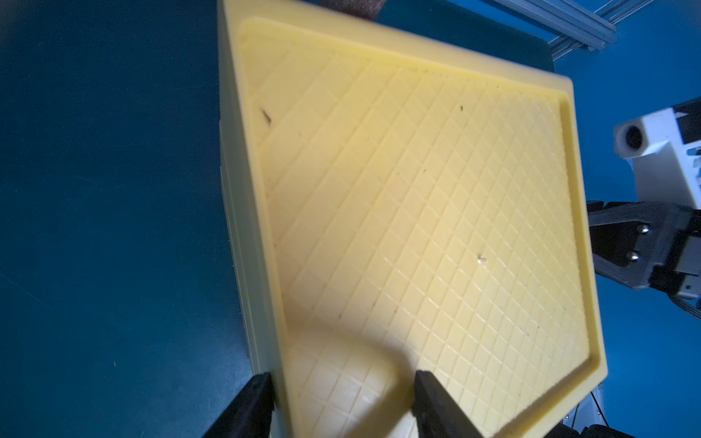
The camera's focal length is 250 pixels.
- 3D distance between point (265,317) and point (355,284) (centimeters): 3
- camera depth of point (209,271) (centimeters): 26
- point (265,317) distance from viewpoint (centimeters): 8
- point (285,113) depth value (centimeters): 8
- depth offset point (552,381) relative to point (355,284) (centimeters): 5
- Distance (point (66,182), point (209,271)) (centimeters): 14
- point (285,113) → point (552,381) length (centimeters): 18
- depth at point (490,318) (centimeters): 12
